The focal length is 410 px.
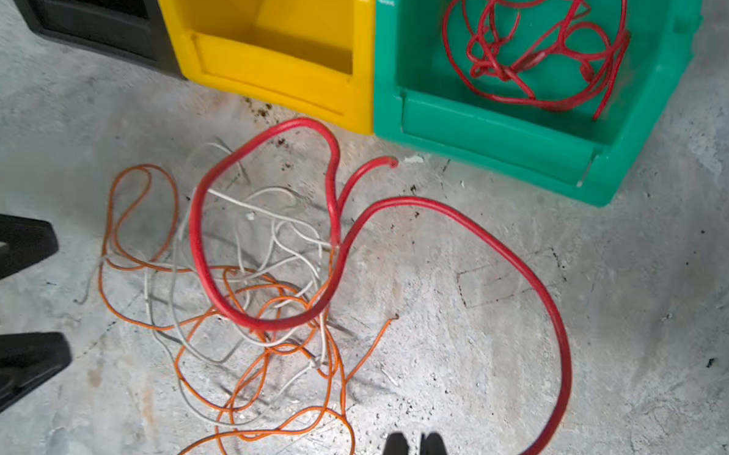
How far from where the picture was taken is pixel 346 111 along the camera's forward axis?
21.3cm

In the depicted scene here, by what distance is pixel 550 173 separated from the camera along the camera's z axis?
0.185 metres

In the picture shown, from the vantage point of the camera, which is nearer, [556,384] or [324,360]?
[556,384]

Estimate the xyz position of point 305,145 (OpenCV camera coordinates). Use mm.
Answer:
(-34, -48, 260)

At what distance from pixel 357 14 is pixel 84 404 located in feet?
0.905

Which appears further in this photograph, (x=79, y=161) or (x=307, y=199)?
(x=79, y=161)

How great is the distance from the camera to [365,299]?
9.37 inches

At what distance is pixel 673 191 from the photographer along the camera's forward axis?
197 mm

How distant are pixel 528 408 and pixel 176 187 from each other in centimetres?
24.6

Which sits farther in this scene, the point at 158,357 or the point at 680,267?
the point at 158,357

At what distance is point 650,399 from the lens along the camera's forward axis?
19.1 centimetres

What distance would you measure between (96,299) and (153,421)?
0.083 m

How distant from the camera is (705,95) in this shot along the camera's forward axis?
0.646 ft

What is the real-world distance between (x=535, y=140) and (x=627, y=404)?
0.132m

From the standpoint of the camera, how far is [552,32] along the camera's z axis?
21.8 cm

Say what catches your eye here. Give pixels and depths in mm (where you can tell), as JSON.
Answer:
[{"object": "red cable", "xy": [534, 273]}, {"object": "green bin", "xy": [508, 138], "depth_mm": 184}]

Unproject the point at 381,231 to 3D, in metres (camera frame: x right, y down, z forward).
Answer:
(0.012, 0.002, 0.240)

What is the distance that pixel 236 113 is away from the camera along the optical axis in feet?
0.907
